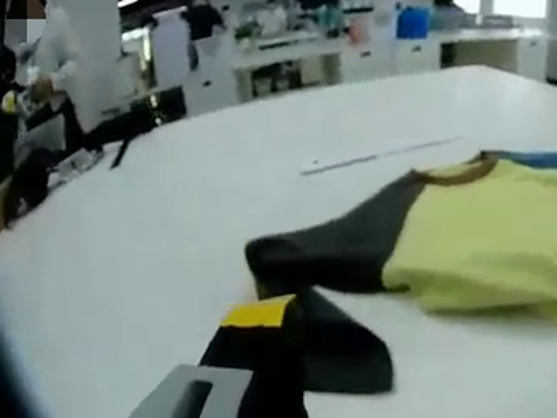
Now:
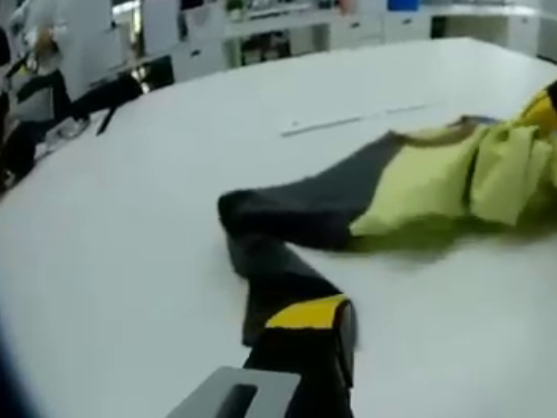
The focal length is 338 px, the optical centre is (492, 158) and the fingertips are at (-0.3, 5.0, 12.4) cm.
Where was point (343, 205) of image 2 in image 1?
[373, 248]
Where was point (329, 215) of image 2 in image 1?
[358, 259]
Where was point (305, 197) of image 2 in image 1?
[334, 241]
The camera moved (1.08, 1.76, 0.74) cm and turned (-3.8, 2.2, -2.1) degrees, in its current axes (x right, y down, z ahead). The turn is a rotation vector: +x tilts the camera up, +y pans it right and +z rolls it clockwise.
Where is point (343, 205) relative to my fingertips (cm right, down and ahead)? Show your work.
Match in image 1: (373, 248)
Lens distortion: too large to triangulate
Estimated depth ≈ 29.8 cm
Right of the camera ≈ -14.2 cm
Down from the camera ≈ 4.5 cm
Offset = (right, down, depth) − fingertips = (-14.2, 4.5, 29.8) − (-0.3, 5.0, 12.4) = (-13.9, -0.5, 17.4) cm
Would the fingertips close on that exact spot? no
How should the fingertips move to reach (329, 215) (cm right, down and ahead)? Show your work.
Match in image 1: (358, 259)
Lens distortion: too large to triangulate
Estimated depth ≈ 27.5 cm
Right of the camera ≈ -14.6 cm
Down from the camera ≈ 5.1 cm
Offset = (right, down, depth) − fingertips = (-14.6, 5.1, 27.5) − (-0.3, 5.0, 12.4) = (-14.3, 0.1, 15.1) cm
Would the fingertips close on that exact spot? no
